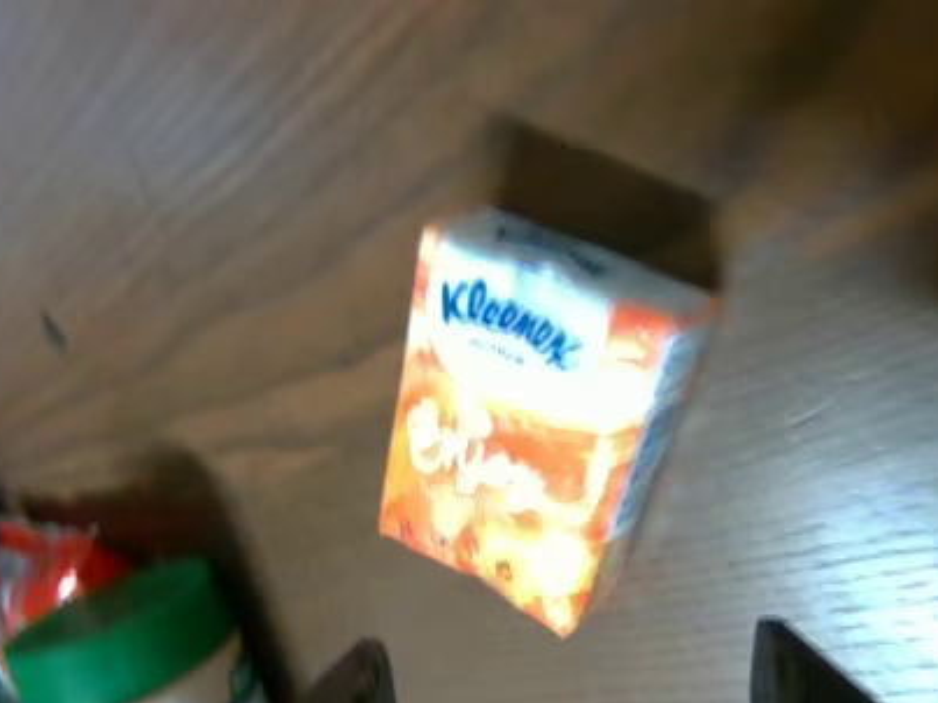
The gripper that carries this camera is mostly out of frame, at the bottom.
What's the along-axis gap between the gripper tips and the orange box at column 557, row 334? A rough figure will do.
Roughly 0.05m.
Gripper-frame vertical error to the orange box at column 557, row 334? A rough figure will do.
Up 0.03m.
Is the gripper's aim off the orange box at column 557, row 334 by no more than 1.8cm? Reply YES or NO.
NO.
